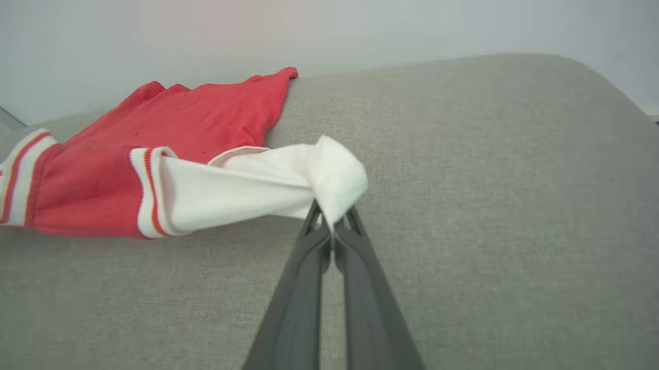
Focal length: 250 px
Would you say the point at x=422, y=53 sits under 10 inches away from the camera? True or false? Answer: False
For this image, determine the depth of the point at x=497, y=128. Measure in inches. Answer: The depth is 9.5 inches.
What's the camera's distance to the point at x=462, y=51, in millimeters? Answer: That's 484 millimeters.
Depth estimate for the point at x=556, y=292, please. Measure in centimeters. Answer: Approximately 15.3 centimeters.
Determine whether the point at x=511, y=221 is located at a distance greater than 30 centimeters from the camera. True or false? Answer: False
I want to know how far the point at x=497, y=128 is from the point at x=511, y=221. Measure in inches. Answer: About 4.0 inches.
